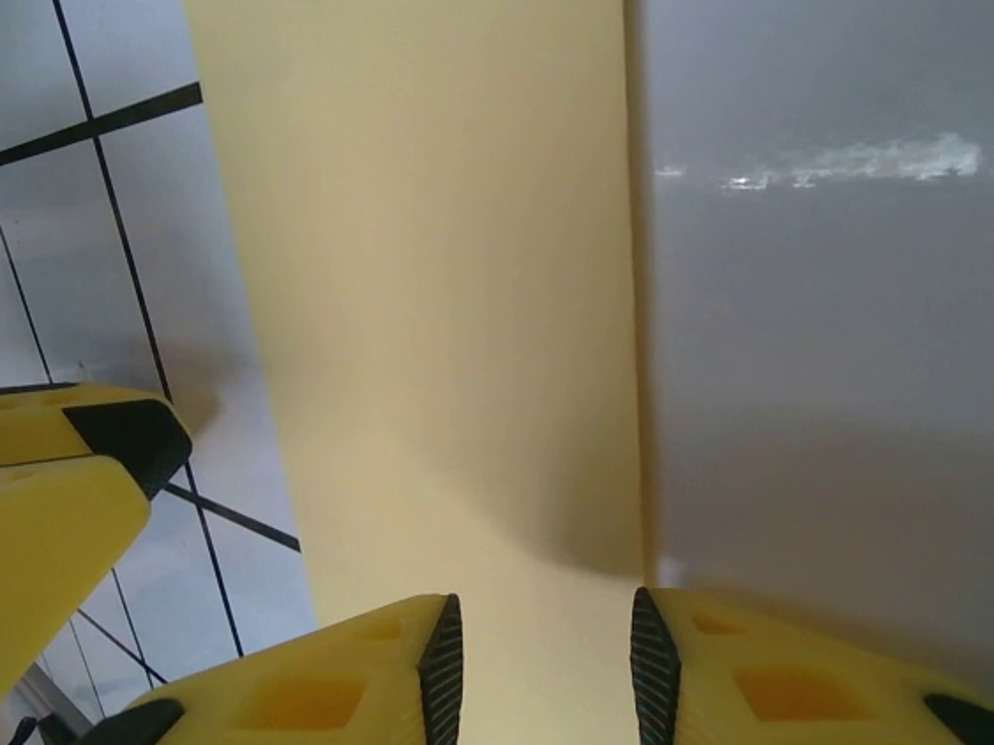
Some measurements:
planar gripper move to the yellow paper sheet at (417, 110) ... Left by 1.9 cm, up by 6.1 cm
fingertip plane to the yellow paper sheet at (417, 110) ... 3.7 cm
